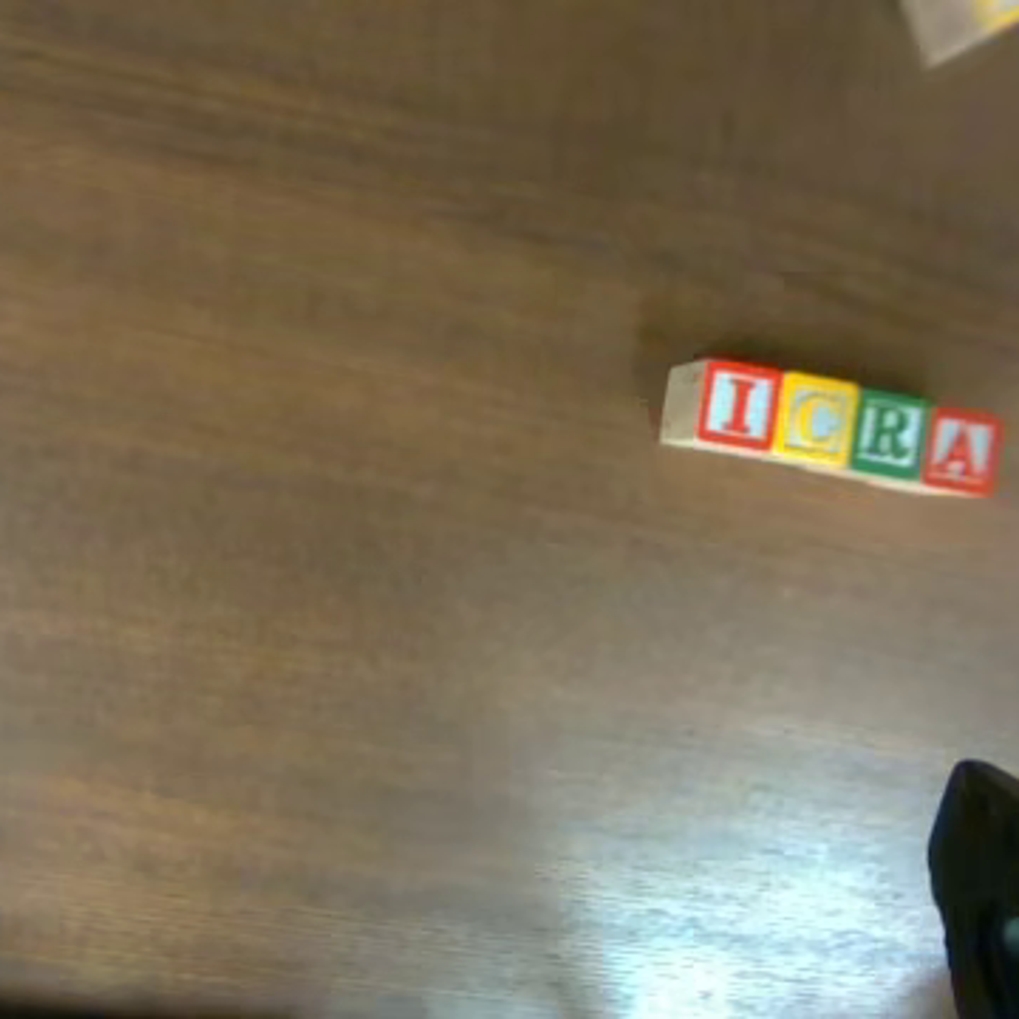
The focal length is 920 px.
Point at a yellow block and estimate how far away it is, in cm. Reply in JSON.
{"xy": [813, 428], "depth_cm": 33.1}
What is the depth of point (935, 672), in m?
0.37
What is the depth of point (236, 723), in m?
0.33
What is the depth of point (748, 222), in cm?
35.0
